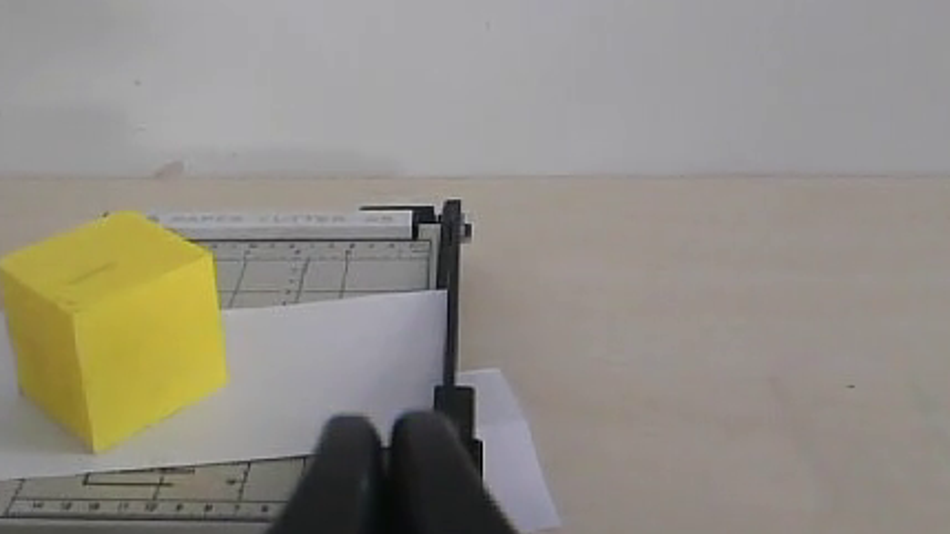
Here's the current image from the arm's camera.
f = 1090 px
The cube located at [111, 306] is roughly 3.4 in across.
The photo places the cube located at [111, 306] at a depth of 15.6 in.
